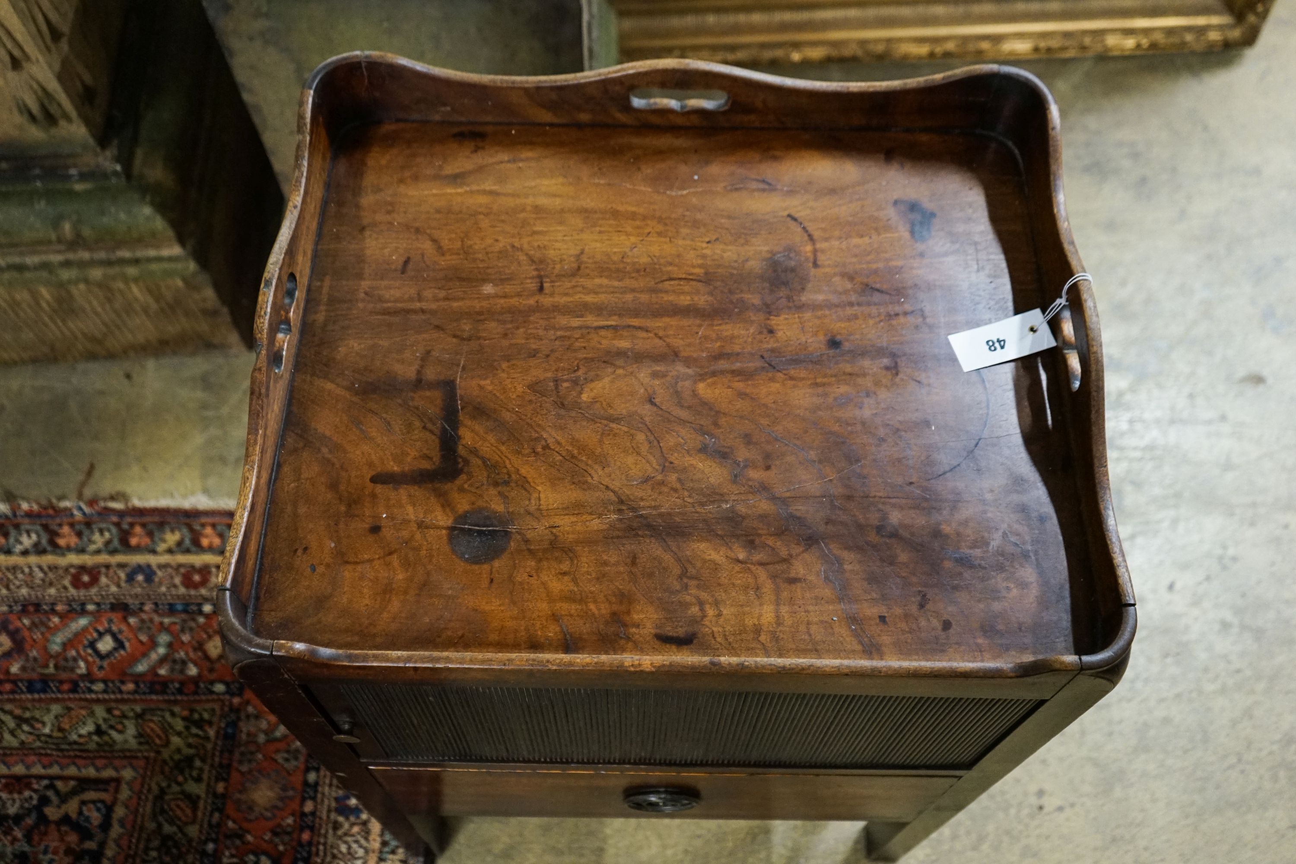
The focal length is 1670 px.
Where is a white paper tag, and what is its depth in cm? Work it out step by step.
Location: (1002, 341)
Edge pixels: (954, 353), (1051, 331)
Apparent span = √((1051 - 954)² + (353 - 331)²) = 99 px
Physical span ≈ 6.1 cm
Depth = focal length · physical span / apparent span = 1670 · 6.1 / 99 = 102.9 cm
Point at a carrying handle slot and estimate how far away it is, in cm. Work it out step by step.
Location: (678, 100)
Edge pixels: (630, 99), (727, 101)
Apparent span = √((727 - 630)² + (101 - 99)²) = 97 px
Physical span ≈ 6.4 cm
Depth = focal length · physical span / apparent span = 1670 · 6.4 / 97 = 110.2 cm
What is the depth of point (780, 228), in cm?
106.5
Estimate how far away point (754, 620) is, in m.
0.94
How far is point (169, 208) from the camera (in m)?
1.31
